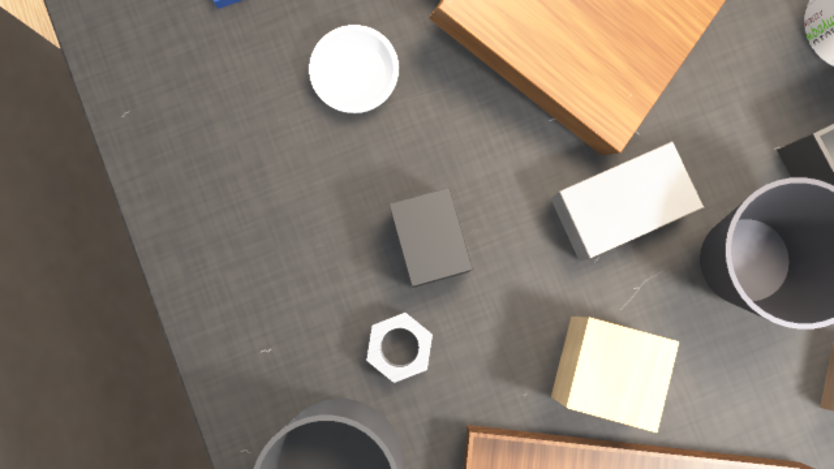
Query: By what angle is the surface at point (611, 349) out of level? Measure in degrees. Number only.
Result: 0
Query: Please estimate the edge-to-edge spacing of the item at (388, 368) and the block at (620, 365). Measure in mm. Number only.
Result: 83
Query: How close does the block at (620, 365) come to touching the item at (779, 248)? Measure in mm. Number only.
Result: 42
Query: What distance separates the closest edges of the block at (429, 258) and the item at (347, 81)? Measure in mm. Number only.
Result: 68
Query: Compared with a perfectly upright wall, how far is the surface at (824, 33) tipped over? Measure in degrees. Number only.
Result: 0
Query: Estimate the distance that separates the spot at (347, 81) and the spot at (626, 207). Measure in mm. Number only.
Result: 202
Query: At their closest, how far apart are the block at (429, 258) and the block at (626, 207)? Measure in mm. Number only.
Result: 66
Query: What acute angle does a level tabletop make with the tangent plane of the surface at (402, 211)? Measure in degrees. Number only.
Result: 0
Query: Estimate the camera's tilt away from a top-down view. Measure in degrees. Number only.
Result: 5
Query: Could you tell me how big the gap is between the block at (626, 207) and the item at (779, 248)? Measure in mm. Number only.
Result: 14
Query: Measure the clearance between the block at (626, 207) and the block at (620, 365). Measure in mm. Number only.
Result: 37
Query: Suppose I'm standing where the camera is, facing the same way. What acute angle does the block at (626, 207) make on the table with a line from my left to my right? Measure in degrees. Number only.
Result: 24
